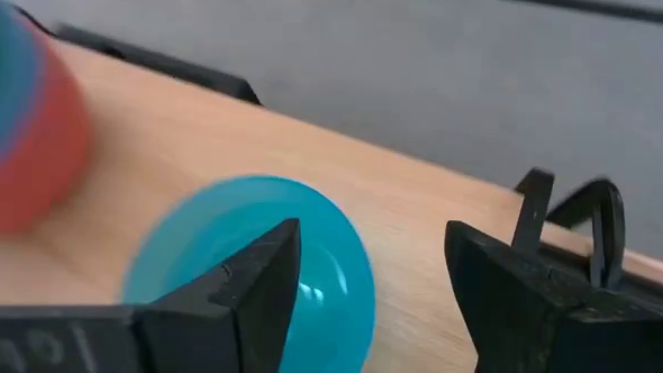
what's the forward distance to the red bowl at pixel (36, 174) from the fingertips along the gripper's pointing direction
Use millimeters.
About 89 mm along the axis.

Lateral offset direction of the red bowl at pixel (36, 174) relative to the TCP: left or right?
Left for the red bowl at pixel (36, 174).

